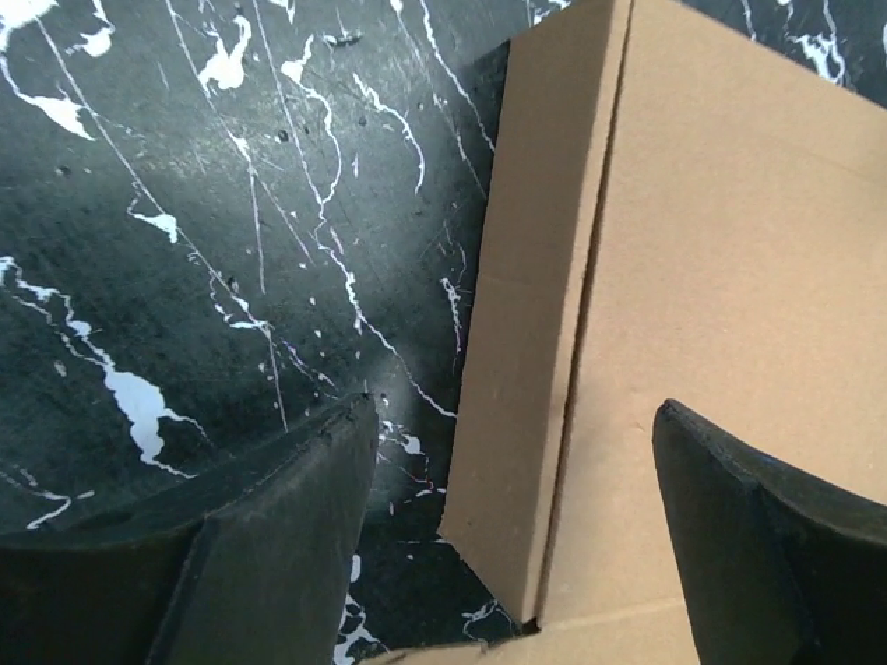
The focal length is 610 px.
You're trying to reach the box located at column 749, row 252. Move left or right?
Right.
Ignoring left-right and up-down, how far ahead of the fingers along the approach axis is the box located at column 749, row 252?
6.5 cm from the fingertips.
